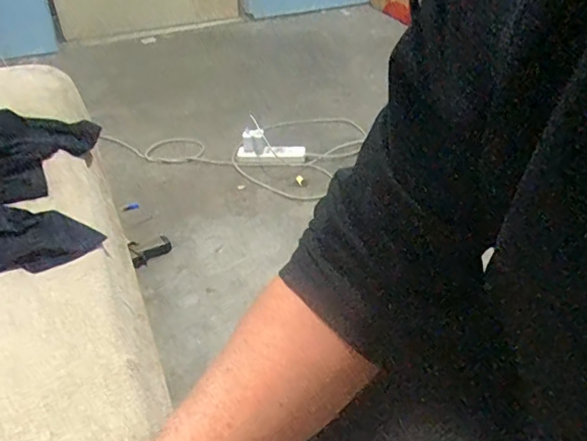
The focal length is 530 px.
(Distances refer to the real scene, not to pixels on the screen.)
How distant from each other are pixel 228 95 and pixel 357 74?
1.549ft

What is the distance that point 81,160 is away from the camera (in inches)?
36.86

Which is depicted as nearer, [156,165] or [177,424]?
[177,424]

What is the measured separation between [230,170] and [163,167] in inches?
7.09

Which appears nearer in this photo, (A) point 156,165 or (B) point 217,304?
(B) point 217,304

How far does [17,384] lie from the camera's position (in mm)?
535

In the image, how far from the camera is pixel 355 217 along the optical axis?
358mm

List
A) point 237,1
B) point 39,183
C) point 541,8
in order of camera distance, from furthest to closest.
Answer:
point 237,1 > point 39,183 > point 541,8

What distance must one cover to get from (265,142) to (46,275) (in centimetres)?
90.4

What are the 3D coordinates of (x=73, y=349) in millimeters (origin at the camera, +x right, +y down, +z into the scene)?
(-240, 142, 585)

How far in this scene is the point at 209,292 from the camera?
113.1 centimetres

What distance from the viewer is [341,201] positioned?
361 mm

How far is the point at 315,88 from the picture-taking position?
1.761 meters

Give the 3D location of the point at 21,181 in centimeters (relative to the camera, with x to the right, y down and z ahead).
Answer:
(-42.1, -6.1, 82.5)

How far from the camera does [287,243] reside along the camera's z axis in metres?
1.223

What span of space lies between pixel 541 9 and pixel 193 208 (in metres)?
1.090

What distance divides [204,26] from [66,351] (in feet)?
4.810

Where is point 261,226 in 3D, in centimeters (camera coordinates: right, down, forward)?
(-7.6, 1.5, 126.3)

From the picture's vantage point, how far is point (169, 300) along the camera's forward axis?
1.099 metres

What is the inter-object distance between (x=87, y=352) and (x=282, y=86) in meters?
1.367

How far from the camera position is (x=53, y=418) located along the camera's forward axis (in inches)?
19.82

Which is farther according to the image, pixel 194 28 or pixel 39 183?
pixel 194 28

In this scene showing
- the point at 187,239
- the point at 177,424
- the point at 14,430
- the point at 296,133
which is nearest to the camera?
the point at 177,424
